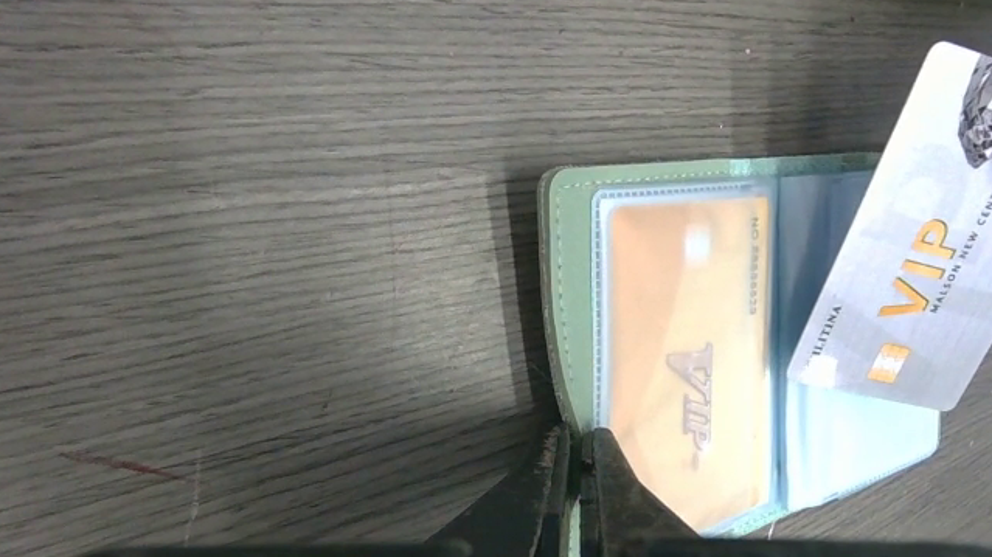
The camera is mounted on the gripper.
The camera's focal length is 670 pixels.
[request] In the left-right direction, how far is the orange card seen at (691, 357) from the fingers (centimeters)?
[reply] right by 2.8 centimeters
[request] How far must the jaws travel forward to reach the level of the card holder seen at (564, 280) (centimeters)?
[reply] roughly 1.8 centimeters
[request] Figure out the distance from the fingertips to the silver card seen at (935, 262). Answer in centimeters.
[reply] roughly 9.9 centimeters
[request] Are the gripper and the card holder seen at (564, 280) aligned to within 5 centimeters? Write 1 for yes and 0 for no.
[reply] 1
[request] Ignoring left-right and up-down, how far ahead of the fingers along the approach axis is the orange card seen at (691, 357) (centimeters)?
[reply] roughly 1.9 centimeters
